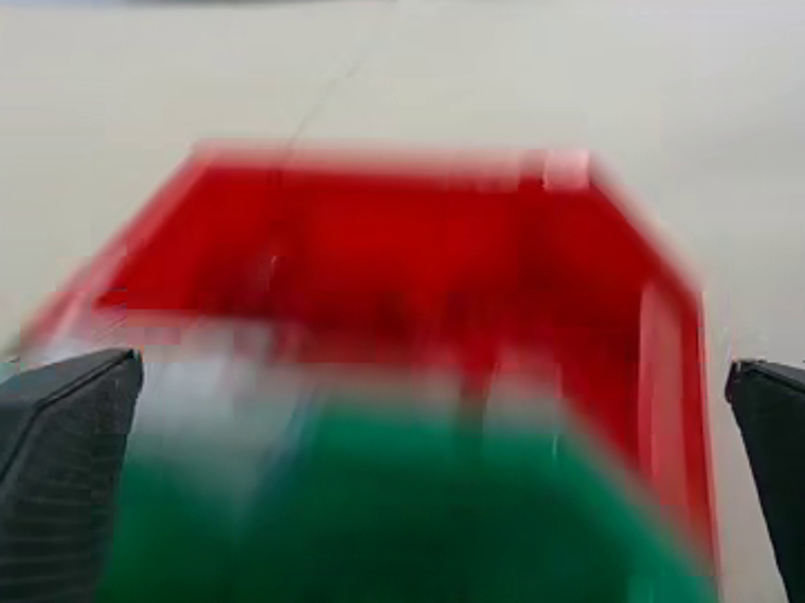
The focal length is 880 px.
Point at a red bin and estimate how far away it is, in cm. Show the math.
Location: (421, 270)
Endpoints: (144, 207), (703, 376)
Span in pixels = √((703 − 144)² + (376 − 207)²) = 584 px
Physical span ≈ 19.4 cm
Distance from the camera = focal length × physical span ÷ span in pixels = 880 × 19.4 ÷ 584 = 29.2 cm
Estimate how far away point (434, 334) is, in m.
0.30
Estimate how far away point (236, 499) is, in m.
0.21
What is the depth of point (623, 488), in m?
0.19
